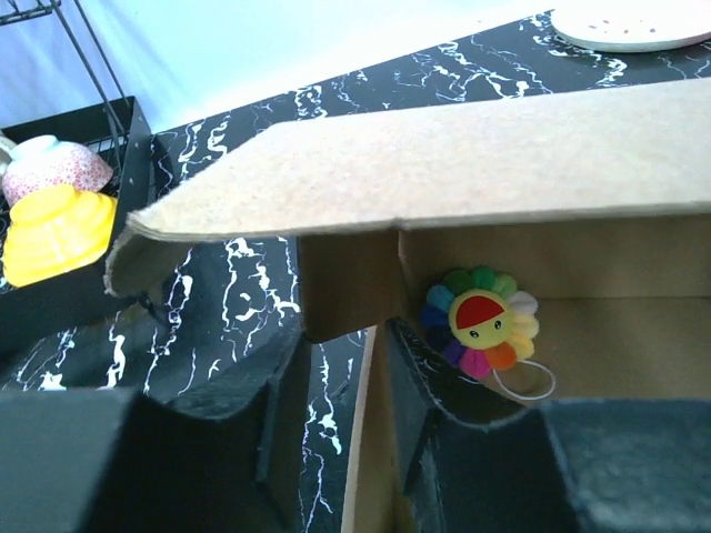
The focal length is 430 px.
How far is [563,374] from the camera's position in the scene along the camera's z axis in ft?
0.841

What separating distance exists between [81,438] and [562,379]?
0.268m

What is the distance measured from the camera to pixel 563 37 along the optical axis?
54.4cm

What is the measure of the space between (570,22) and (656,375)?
19.99 inches

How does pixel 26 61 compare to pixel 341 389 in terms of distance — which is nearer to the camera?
pixel 341 389

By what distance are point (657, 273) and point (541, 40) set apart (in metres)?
0.434

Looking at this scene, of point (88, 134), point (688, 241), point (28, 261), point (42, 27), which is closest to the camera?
point (688, 241)

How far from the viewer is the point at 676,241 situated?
0.249 meters

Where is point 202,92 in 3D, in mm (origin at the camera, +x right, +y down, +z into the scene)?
(-223, -257, 620)

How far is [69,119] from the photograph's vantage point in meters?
0.591

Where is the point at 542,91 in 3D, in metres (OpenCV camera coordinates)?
(0.207, -0.200, 0.480)

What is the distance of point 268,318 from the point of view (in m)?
0.336

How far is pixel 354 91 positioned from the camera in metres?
0.576

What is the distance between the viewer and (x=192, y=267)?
396 mm

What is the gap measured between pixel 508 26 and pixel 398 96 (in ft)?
0.755

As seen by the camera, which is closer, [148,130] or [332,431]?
[332,431]

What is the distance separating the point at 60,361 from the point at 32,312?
5.2 centimetres

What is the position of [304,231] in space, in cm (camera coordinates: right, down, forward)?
(-1.0, -0.8, 8.7)

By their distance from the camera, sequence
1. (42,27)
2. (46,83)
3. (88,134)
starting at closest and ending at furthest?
(42,27) → (46,83) → (88,134)

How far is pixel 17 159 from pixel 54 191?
127 millimetres

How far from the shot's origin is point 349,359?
0.970ft

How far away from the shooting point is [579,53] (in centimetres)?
52.3
